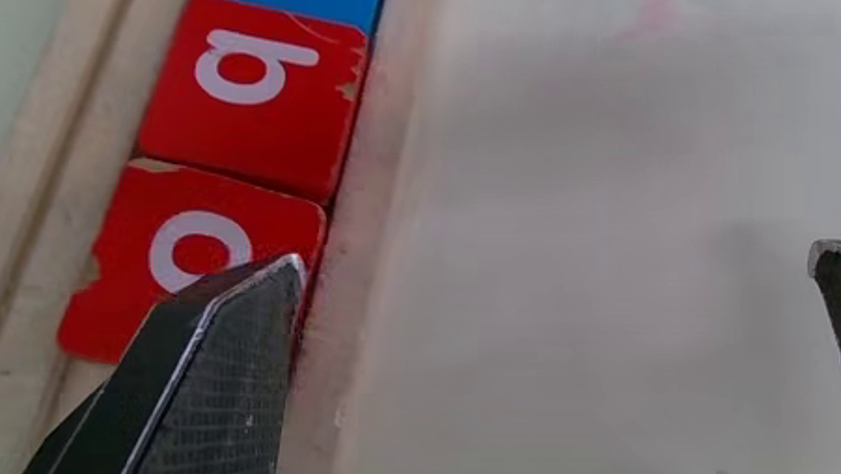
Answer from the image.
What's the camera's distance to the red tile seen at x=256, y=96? Approx. 12.2 cm.
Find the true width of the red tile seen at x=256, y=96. Approx. 3.2 cm.
